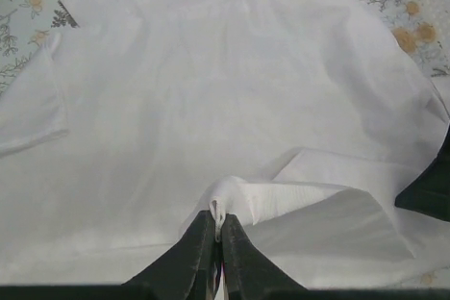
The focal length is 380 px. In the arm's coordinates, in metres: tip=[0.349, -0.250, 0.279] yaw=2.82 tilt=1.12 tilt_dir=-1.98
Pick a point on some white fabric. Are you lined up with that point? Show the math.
White fabric: pixel (270, 105)
Spot straight below the gripper: (174, 248)
Offset right in the picture ≈ 0.107 m
Offset up in the picture ≈ 0.167 m
Picture right, in the arm's axes = (cos(yaw), sin(yaw)) = (cos(2.82), sin(2.82)) = (-0.949, 0.316)
Picture up, in the arm's axes = (-sin(yaw), cos(yaw)) = (-0.316, -0.949)
Move = offset right · picture right + offset up · picture up = 0.107 · (-0.949, 0.316) + 0.167 · (-0.316, -0.949) = (-0.154, -0.125) m
New position = tip + move = (0.349, -0.250) + (-0.154, -0.125) = (0.195, -0.375) m
Length of the move = √((-0.154)² + (-0.125)²) = 0.198 m
Lined up (within 0.02 m)? 0.198 ≥ 0.02, so no
